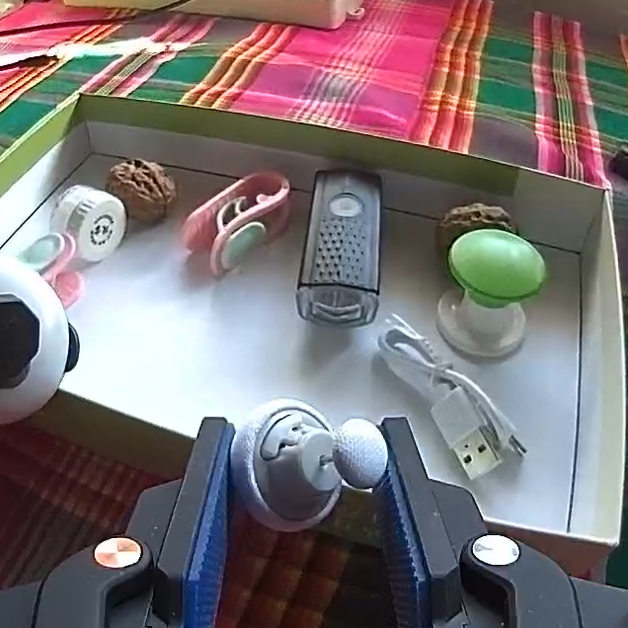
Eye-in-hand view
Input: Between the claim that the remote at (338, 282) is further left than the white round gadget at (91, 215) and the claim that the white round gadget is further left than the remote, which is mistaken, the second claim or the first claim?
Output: the first claim
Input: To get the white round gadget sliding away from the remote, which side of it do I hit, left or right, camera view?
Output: right
